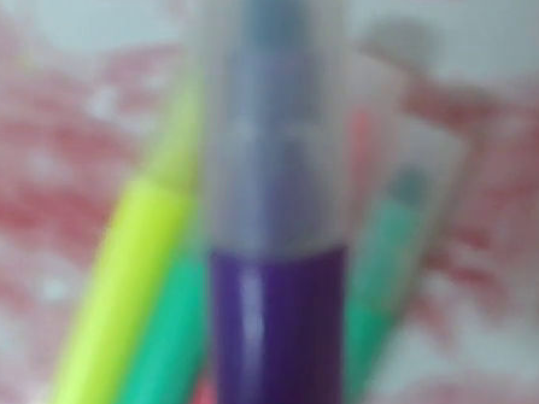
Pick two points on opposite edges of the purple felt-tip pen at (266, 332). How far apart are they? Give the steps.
Real size ≈ 1.3 cm
Endpoints: (211, 332), (341, 332)
Size in pixels = 341 − 211 = 130 px
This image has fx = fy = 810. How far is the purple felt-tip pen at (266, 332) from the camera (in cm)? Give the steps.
Distance = focal length × real size ÷ size in pixels = 810 × 1.3 ÷ 130 = 8.1 cm
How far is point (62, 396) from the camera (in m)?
0.165
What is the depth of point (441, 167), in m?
0.149
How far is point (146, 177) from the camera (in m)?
0.162
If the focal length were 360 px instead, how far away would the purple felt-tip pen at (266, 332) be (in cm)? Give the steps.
Distance = focal length × real size ÷ size in pixels = 360 × 1.3 ÷ 130 = 3.6 cm
